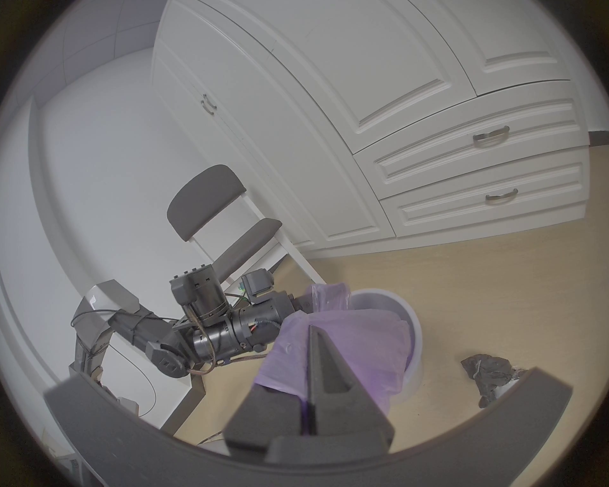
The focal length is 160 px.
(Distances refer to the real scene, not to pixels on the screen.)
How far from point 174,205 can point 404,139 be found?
0.931m

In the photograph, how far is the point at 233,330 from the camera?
171mm

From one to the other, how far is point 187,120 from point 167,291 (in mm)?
1073

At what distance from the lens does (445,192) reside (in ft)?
1.308

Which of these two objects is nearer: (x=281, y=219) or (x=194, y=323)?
(x=194, y=323)

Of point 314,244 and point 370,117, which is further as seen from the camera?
point 314,244

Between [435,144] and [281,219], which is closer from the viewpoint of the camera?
[435,144]

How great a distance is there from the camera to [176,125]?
31.98 inches

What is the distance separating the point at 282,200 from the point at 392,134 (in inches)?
22.91

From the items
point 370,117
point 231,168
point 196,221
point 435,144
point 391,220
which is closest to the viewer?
point 435,144

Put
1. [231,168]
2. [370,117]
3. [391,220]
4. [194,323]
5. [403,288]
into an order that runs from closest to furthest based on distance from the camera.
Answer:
[194,323], [370,117], [403,288], [391,220], [231,168]

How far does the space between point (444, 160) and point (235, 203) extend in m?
1.158

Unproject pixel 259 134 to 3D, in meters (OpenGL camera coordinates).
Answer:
(-0.185, 0.453, -0.599)

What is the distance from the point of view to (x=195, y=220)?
671mm

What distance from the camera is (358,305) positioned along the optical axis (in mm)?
345

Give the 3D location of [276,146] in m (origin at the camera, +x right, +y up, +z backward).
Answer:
(-0.115, 0.393, -0.606)

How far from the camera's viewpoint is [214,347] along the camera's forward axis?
161mm

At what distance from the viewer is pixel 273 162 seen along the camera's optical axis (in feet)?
2.219

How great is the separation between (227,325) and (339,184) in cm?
57.3

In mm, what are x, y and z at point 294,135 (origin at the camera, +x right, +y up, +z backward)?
(-37, 391, -536)

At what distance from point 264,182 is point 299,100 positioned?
44.0 centimetres

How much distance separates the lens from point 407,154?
392 mm

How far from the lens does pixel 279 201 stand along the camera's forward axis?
85.1 cm
